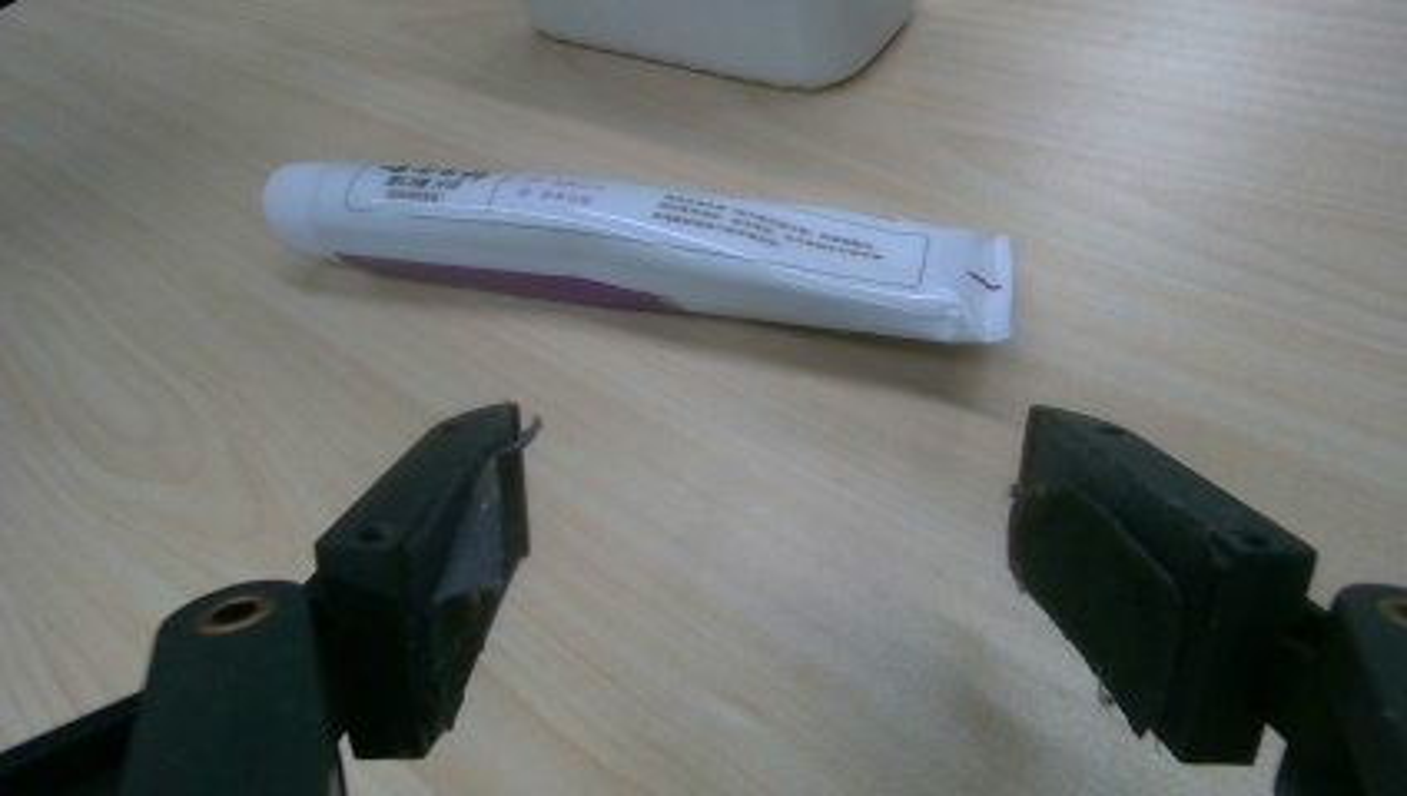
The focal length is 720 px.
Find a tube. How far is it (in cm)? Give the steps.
Location: (642, 247)
Edge pixels: (633, 291), (646, 186)
Size in pixels = √((646 - 633)² + (291 - 186)²) = 106 px
Actual size ≈ 2.6 cm
Depth = focal length · actual size / size in pixels = 720 · 2.6 / 106 = 17.7 cm
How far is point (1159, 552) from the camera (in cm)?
7.0
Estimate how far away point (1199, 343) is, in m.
0.157
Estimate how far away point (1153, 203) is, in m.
0.182
